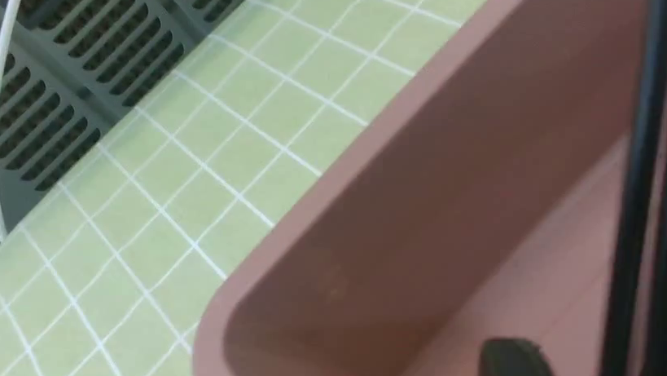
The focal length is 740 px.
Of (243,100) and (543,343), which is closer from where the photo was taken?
(543,343)

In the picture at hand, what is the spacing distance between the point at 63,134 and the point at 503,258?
1.296ft

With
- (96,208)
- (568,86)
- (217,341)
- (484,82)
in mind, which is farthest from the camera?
(96,208)

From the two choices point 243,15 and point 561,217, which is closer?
point 561,217

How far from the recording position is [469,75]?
0.897 ft

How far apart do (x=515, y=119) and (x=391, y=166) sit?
0.205 feet

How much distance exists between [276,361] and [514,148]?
0.428 feet

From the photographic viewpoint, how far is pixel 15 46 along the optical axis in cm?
53.6

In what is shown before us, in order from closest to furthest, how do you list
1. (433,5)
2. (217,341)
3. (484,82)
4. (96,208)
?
(217,341) < (484,82) < (433,5) < (96,208)

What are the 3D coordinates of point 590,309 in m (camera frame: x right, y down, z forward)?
(0.102, 0.048, 0.297)

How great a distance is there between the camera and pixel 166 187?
0.480m

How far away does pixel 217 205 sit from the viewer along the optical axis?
1.458 ft

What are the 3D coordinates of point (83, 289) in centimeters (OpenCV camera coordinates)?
(-15.9, 6.5, 46.2)

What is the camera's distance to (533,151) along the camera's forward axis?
31.5cm

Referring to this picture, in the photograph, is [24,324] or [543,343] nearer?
[543,343]

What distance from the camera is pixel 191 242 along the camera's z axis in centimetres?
43.7

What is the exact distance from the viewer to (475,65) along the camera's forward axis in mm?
273

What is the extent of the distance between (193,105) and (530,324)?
30.0 centimetres

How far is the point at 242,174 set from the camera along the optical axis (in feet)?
1.476

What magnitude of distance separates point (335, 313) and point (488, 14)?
12.6 cm

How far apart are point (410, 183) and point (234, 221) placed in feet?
0.561

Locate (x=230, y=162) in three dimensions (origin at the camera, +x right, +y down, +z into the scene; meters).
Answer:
(-0.064, -0.016, 0.461)

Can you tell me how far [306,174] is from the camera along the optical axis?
423 millimetres
